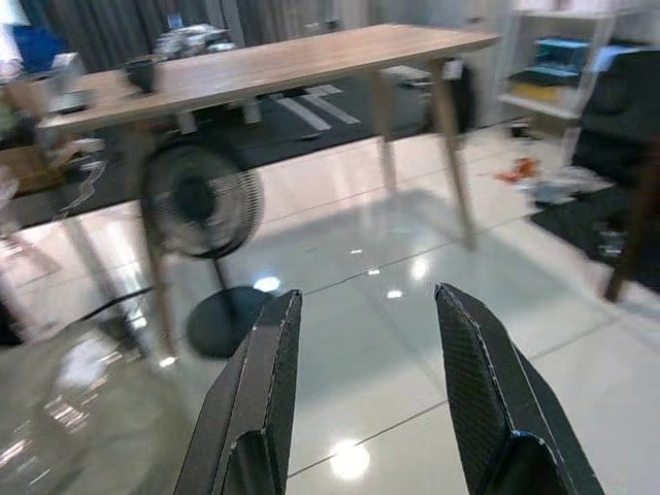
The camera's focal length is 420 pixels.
Roughly how far is the spot at pixel x=252, y=193 from the spot at pixel x=435, y=50 in the actual scene in inches? Digits only.
22.8

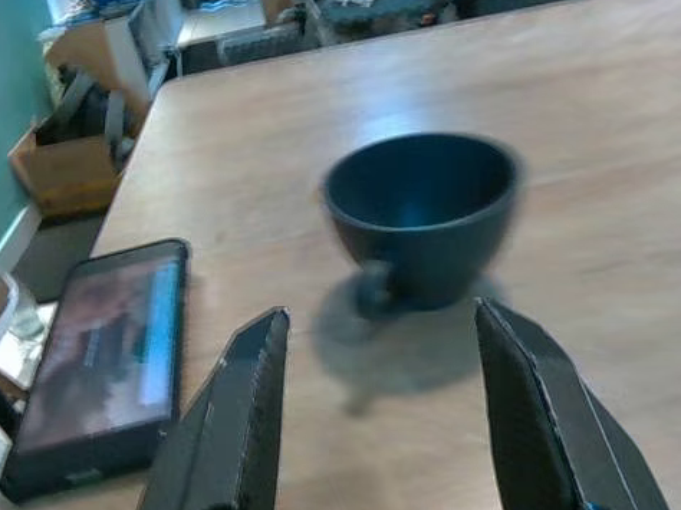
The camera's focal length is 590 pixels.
Roughly how far is the spot at pixel x=461, y=378 from the spot at pixel x=631, y=154 in the actual scene in inches? Digits only.
8.7

